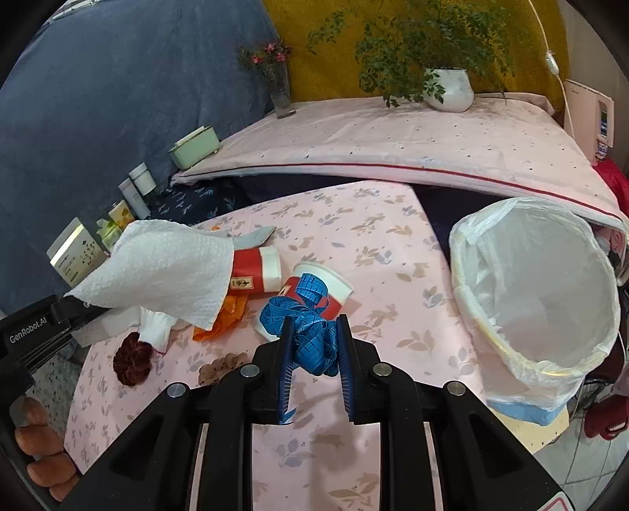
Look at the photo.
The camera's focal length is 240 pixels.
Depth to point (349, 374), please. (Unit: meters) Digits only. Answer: 0.080
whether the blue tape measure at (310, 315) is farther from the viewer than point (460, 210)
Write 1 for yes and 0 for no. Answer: 0
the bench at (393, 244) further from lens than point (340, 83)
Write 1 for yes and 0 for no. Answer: 0
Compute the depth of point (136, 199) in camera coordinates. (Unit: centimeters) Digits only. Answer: 76.9
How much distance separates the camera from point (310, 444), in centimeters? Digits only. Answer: 16.2
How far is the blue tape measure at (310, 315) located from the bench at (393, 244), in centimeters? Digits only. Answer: 19.9
